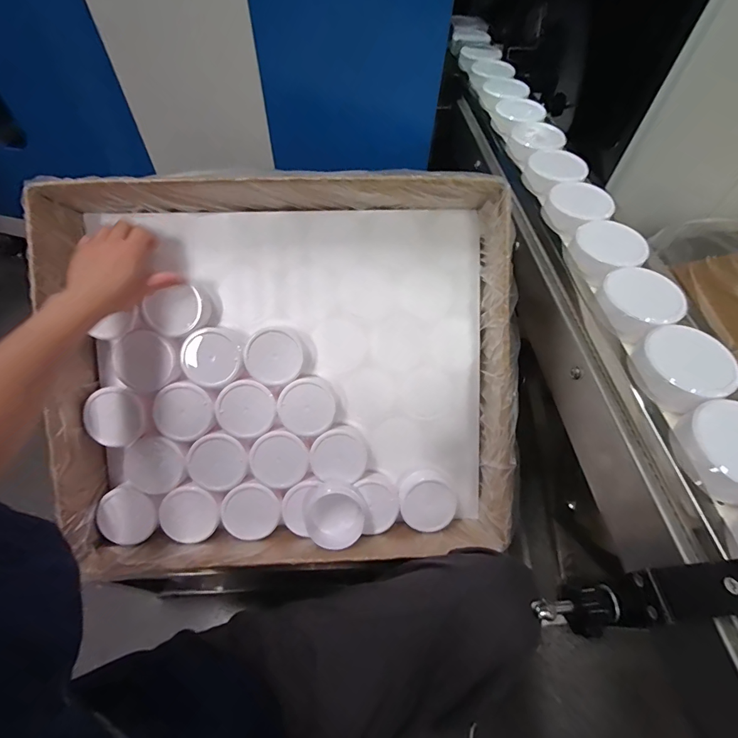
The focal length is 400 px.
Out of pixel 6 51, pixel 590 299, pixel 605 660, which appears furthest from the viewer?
pixel 6 51

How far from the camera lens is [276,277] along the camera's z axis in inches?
20.78

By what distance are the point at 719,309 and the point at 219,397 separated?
0.626 m

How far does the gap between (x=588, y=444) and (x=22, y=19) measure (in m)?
1.356

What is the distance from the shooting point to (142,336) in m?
0.496

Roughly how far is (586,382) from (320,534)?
1.191 ft

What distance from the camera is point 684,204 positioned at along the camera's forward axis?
0.658 meters

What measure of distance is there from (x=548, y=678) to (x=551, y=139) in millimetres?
925

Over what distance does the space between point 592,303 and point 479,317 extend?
0.472 feet

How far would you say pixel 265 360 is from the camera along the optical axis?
1.665 feet

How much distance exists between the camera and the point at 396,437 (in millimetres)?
552

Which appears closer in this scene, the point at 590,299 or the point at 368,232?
the point at 590,299

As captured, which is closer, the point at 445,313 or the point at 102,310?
the point at 102,310

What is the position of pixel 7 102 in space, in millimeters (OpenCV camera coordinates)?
(-856, -630, 934)

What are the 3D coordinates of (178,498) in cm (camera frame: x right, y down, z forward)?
(-24.8, 16.9, 51.5)

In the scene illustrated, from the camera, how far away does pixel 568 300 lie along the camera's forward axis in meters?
0.429

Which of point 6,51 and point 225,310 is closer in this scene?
point 225,310

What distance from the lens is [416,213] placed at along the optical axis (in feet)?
1.715

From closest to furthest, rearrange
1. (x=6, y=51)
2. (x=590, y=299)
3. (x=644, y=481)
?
(x=644, y=481)
(x=590, y=299)
(x=6, y=51)

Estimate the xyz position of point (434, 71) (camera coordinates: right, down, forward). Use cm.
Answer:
(9.9, -44.9, 59.7)

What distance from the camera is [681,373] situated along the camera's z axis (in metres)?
0.350

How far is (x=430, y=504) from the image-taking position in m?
0.534

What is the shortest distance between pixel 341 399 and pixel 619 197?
59.3 centimetres
